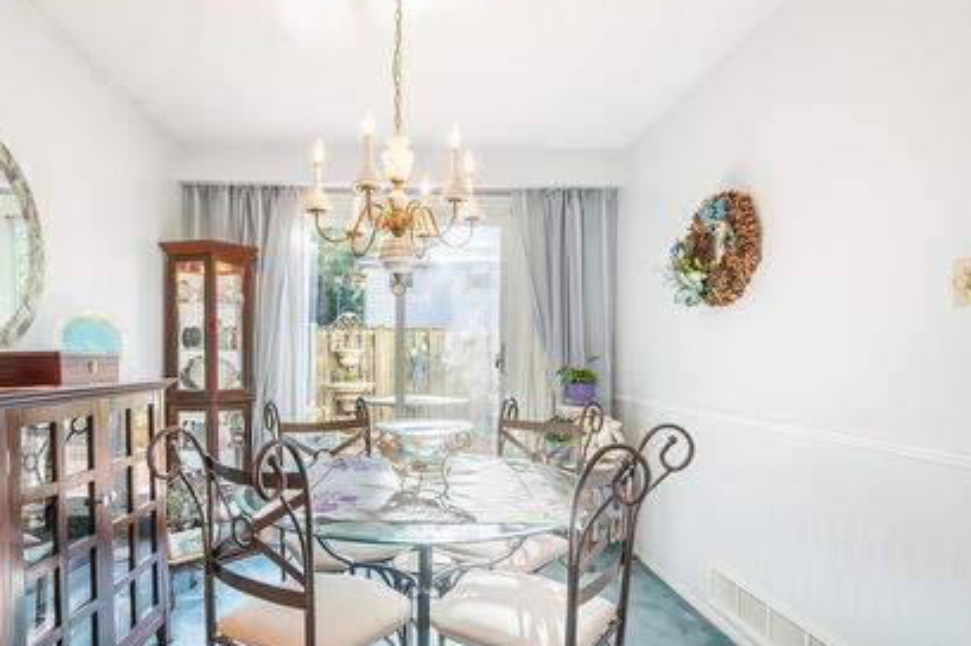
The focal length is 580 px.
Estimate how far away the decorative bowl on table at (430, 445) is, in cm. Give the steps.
Endpoints: (377, 431), (471, 431)
Real size ≈ 33.5 cm
Apparent size = 471 - 377 = 94 px
Distance from the camera = focal length · real size / apparent size = 580 · 33.5 / 94 = 206.7 cm
